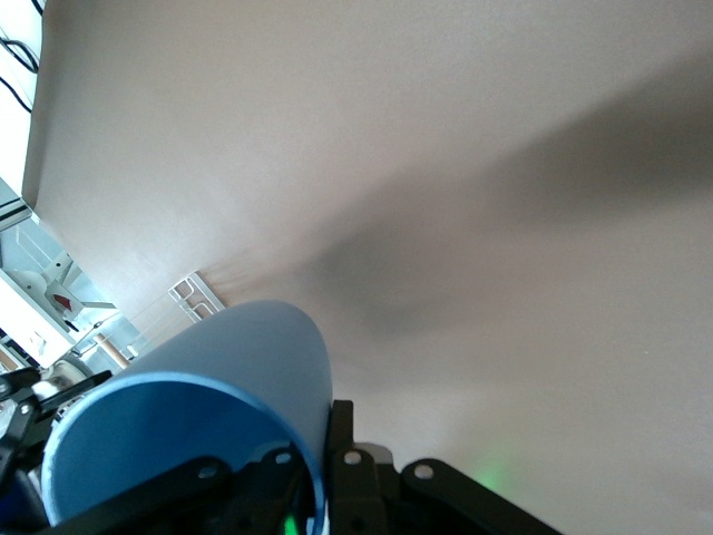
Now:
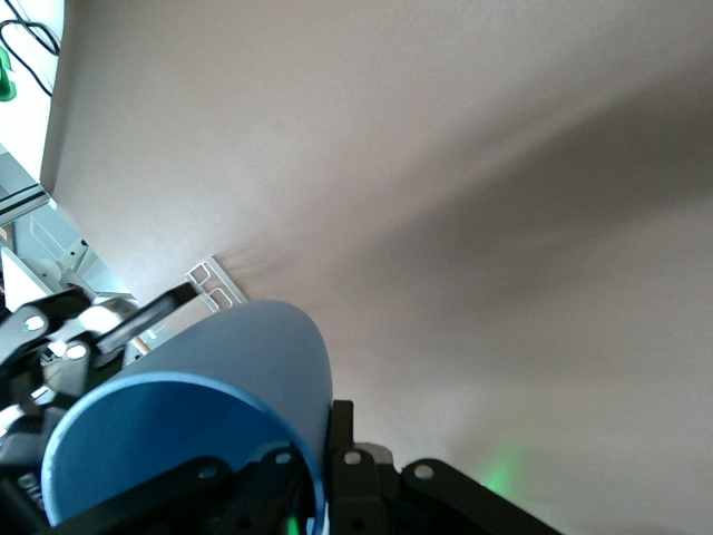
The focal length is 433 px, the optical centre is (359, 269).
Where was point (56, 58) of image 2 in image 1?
[35, 75]
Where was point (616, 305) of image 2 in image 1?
[590, 323]
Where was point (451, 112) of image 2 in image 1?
[424, 134]
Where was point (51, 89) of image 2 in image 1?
[31, 106]
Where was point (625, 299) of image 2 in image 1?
[598, 316]
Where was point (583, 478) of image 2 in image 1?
[565, 491]
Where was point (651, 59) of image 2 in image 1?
[612, 88]
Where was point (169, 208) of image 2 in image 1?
[152, 224]
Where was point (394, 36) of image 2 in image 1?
[367, 60]
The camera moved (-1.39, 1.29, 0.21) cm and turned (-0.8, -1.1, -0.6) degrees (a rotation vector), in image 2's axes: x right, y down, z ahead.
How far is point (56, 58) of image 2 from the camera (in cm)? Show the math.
Same point in image 1: (35, 75)
Lens distortion: small
Without the rotation = (35, 75) rotated by (0.8, 1.1, 0.6) degrees = (48, 67)
Disparity in y = 67 - 58 = 9 px, too small to triangulate
Estimated depth ≈ 63.4 cm
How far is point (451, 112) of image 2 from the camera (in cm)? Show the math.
Same point in image 1: (424, 134)
Lens distortion: small
Without the rotation = (424, 134) rotated by (0.8, 1.1, 0.6) degrees = (434, 128)
Disparity in x = 434 - 451 = -17 px
Pixels from centre = 434 - 359 = 75 px
Depth = (focal length * move right - pixels from centre * move ahead) / disparity = (433 * (-1.39) - 75 * 0.21) / (-17) = (-601.87 - 15.75) / (-17) = -617.62 / (-17) = 36.3 cm
